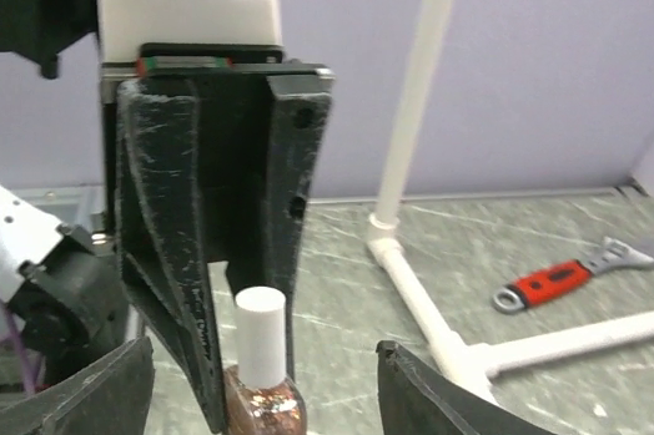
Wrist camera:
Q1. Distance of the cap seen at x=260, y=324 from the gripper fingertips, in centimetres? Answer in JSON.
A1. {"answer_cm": 1.7}

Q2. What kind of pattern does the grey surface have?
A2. It has pale, marble-like streaks.

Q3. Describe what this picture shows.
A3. A black robot gripper is at a small bottle with a white cap, with white pipes and a red-handled wrench on a grey surface behind it.

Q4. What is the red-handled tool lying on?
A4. The grey streaked surface

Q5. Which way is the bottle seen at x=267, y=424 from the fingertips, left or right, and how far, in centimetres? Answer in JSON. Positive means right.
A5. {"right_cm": 0.1}

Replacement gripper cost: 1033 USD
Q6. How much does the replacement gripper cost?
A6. 1033 USD

